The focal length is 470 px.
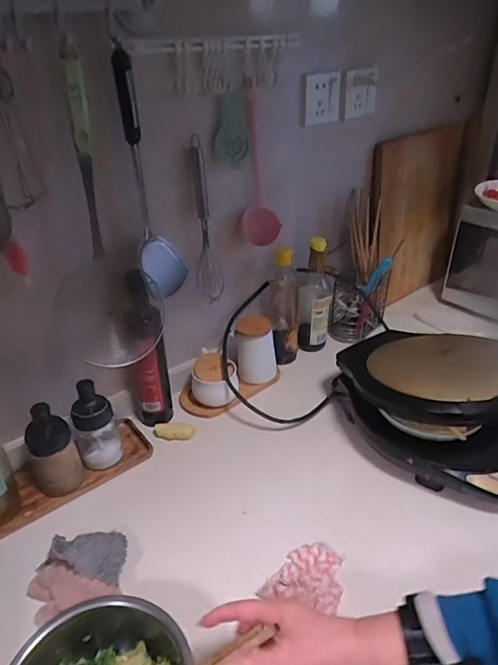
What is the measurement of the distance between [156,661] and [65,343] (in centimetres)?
42.7

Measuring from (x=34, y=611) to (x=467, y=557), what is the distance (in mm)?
557

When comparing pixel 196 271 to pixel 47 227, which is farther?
pixel 196 271

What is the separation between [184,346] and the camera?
940 millimetres

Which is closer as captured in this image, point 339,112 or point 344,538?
point 344,538

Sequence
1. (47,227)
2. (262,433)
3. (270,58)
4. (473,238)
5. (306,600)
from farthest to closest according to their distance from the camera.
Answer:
(473,238) → (262,433) → (270,58) → (47,227) → (306,600)

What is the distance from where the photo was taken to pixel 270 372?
92.8cm

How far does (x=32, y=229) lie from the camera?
613 mm

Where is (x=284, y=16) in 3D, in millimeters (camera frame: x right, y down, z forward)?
(67, -602, 891)

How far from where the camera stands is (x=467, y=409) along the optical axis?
62.4cm

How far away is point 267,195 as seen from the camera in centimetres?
92.5

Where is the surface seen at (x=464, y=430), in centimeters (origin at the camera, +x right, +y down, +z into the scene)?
(30.6, 13.9, 66.5)

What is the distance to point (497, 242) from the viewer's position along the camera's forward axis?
1123 mm

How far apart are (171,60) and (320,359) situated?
607 mm

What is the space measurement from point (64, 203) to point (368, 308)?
65.3cm

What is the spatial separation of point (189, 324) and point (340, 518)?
0.448m

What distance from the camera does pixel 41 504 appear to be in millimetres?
706

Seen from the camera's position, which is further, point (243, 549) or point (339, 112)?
point (339, 112)

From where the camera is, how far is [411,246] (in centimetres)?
112.5

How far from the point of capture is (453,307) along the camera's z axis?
44.86 inches

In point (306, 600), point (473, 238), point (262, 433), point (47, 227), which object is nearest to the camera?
point (306, 600)

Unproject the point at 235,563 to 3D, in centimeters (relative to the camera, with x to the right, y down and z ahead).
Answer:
(-1.8, 30.8, 62.4)

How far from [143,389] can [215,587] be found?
330mm
